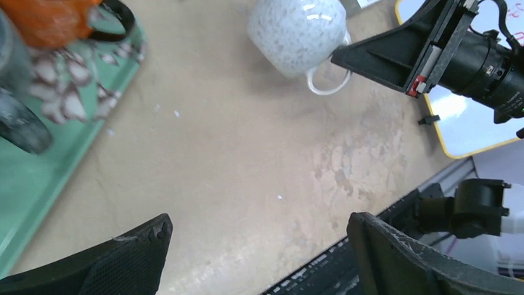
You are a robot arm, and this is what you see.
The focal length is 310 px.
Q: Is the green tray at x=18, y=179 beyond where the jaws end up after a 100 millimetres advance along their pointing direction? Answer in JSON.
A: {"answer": false}
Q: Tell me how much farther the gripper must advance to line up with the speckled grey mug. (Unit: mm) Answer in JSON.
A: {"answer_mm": 202}
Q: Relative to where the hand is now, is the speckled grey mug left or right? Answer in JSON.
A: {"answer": "right"}
